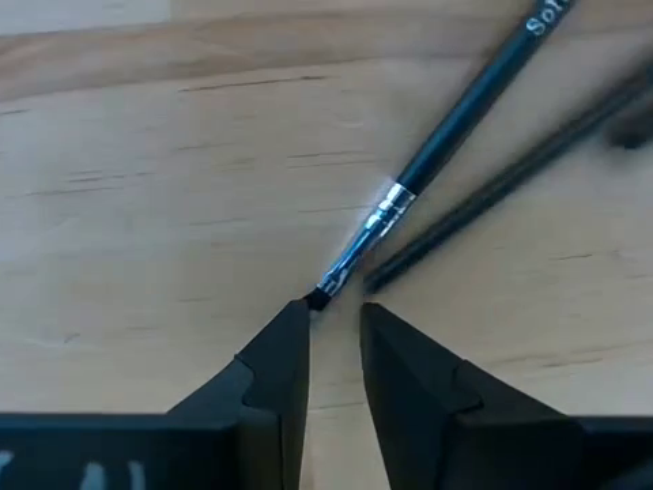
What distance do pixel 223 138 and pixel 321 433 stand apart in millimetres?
81

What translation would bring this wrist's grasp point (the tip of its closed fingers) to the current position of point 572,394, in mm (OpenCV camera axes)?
(64, 21, 15)

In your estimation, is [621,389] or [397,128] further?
[621,389]

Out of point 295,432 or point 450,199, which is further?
point 450,199

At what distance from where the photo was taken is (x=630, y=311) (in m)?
0.12

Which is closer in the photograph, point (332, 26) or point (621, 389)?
point (332, 26)

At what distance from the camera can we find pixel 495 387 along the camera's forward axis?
68 millimetres

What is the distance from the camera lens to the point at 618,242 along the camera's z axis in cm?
10.9

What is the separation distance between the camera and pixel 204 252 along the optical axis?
0.313ft

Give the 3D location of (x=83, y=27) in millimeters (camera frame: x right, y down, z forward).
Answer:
(-44, -39, 77)

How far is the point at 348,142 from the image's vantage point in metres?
0.09

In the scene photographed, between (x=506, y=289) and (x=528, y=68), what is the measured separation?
0.05 meters

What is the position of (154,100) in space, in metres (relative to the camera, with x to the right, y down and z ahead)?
(-0.033, -0.028, 0.083)

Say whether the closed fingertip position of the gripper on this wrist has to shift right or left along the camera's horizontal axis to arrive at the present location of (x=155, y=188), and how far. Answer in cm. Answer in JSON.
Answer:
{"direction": "left", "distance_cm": 3.9}

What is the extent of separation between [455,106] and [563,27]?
25mm

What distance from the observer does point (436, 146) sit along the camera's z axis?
0.09 metres

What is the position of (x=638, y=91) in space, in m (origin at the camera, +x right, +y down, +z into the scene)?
(0.065, -0.032, 0.096)

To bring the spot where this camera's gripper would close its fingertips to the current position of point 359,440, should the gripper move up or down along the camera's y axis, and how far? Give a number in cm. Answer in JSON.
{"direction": "down", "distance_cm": 3.4}

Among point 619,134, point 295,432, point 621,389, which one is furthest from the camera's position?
point 621,389

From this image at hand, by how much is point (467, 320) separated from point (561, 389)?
0.126 feet

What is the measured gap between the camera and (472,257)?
105 millimetres

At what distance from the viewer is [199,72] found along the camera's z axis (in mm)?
82

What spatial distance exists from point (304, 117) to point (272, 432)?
0.06 meters

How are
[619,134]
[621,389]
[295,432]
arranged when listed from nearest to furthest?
[295,432], [619,134], [621,389]

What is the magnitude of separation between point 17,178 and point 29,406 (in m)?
0.06

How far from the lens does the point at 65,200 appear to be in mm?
87

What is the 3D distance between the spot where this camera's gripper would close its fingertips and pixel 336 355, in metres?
0.008
